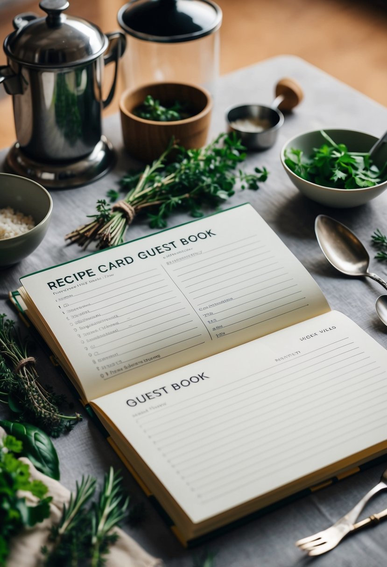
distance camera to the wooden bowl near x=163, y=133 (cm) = 93.2
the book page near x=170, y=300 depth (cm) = 77.6
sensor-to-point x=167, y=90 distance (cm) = 98.1
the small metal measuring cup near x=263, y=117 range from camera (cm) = 100.7
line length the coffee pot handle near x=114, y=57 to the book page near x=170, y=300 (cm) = 30.6
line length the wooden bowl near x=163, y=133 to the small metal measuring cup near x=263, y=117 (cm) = 13.7
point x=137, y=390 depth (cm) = 71.9
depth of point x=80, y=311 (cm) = 76.0
